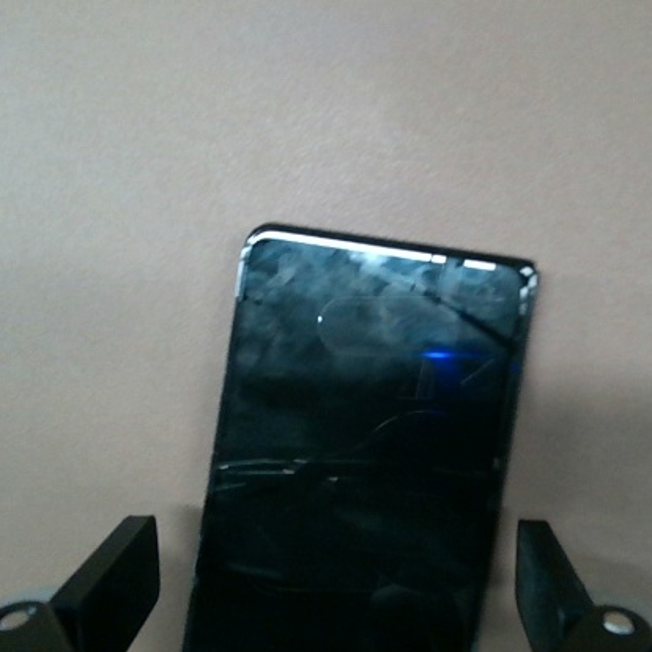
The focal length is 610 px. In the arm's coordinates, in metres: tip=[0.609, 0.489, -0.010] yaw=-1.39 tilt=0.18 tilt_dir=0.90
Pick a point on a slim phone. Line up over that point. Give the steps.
Slim phone: pixel (366, 454)
Where the gripper would land: (343, 534)
Gap right in the picture ≈ 0.008 m
Gap up in the picture ≈ 0.024 m
Picture right, in the arm's axes = (cos(yaw), sin(yaw)) = (cos(-1.39), sin(-1.39)) = (0.180, -0.984)
Picture up, in the arm's axes = (-sin(yaw), cos(yaw)) = (0.984, 0.180)
Move = gap right × picture right + gap up × picture up = 0.008 × (0.180, -0.984) + 0.024 × (0.984, 0.180) = (0.025, -0.004) m
Goal = tip + move = (0.609, 0.489) + (0.025, -0.004) = (0.634, 0.485) m
Length of the move = √(0.025² + (-0.004)²) = 0.025 m
Lined up to begin with (within 0.02 m)? 0.025 ≥ 0.02, so no
